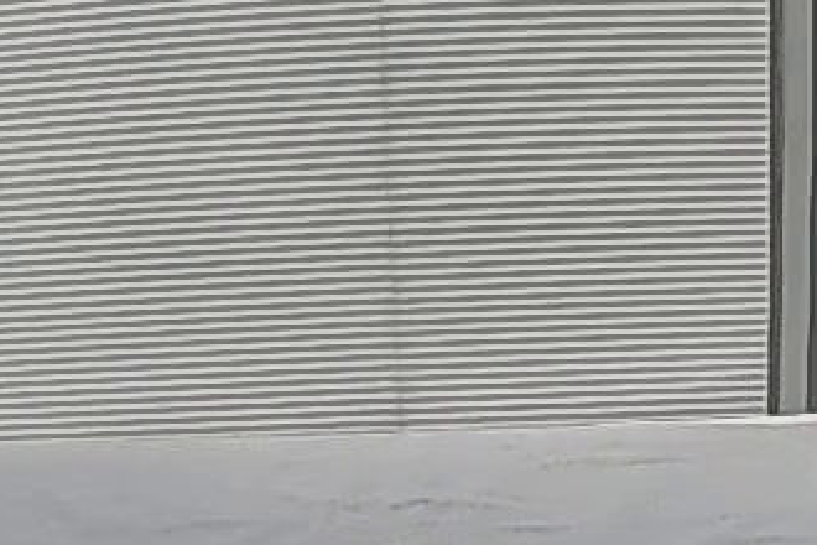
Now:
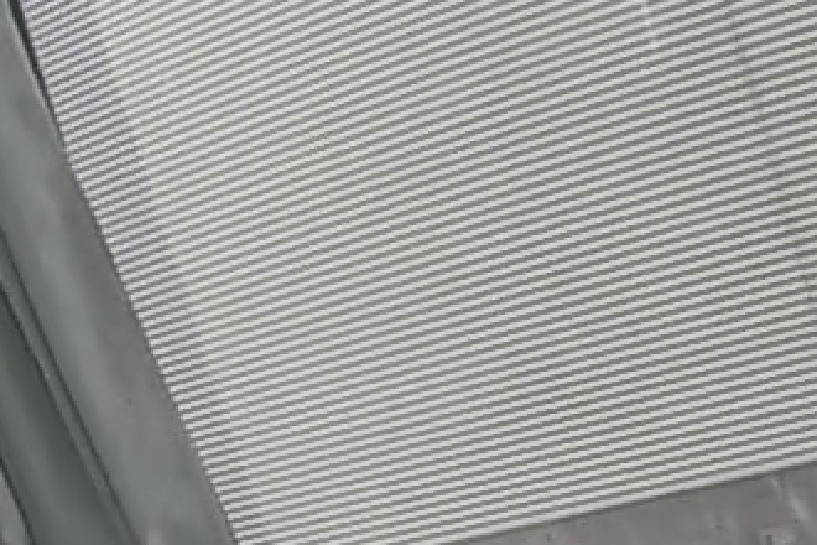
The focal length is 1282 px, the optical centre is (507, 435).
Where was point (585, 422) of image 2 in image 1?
[142, 251]
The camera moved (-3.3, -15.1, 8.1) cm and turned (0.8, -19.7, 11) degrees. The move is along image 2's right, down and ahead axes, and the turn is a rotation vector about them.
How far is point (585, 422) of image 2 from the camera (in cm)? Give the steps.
Same point in image 1: (142, 251)
Lens distortion: too large to triangulate
Depth by eye ~ 154.8 cm
